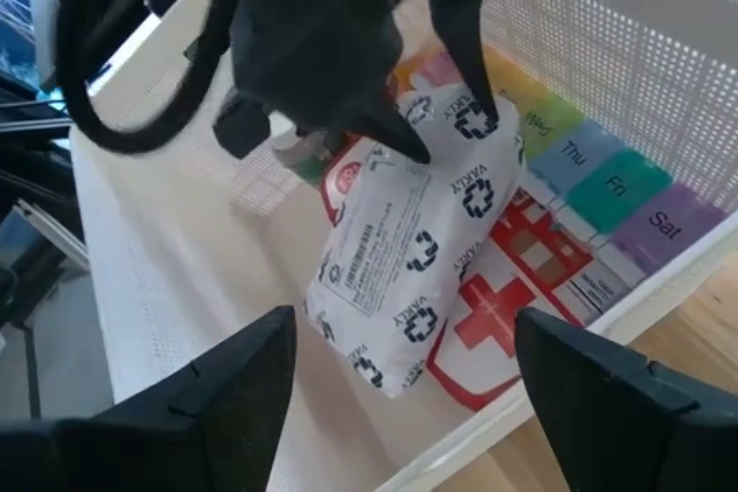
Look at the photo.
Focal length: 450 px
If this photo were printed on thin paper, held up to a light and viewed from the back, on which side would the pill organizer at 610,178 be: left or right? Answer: Left.
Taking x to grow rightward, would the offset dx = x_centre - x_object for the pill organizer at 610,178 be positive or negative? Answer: Negative.
